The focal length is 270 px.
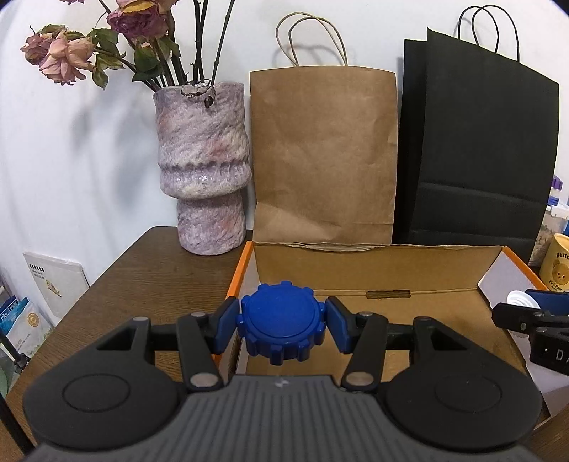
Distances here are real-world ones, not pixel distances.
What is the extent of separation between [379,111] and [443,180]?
0.397ft

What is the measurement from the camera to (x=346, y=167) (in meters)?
0.336

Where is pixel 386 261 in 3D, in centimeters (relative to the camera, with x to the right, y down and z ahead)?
(11.5, 2.7, 27.9)

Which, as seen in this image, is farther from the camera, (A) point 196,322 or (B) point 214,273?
(B) point 214,273

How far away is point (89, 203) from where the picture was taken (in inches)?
20.02

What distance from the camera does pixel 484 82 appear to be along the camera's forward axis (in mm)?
217

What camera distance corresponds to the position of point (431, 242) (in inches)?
12.58

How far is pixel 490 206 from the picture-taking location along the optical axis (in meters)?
0.284

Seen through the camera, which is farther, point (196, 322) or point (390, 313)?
point (390, 313)

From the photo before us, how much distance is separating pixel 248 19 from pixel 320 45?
0.123 meters

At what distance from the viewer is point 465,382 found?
4.8 centimetres

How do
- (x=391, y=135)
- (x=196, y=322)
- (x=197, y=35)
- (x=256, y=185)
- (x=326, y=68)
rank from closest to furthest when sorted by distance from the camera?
(x=196, y=322) → (x=197, y=35) → (x=326, y=68) → (x=391, y=135) → (x=256, y=185)

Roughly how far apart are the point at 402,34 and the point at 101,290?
1.911 ft

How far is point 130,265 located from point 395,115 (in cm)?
44.1

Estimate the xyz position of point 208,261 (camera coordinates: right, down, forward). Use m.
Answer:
(-0.106, 0.034, 0.370)

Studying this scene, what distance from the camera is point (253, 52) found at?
0.336m

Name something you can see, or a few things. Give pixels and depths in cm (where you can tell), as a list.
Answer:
- vase [206, 170]: 31.3 cm
- blue lid [280, 323]: 13.1 cm
- open cardboard box [426, 313]

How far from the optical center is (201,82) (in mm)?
263
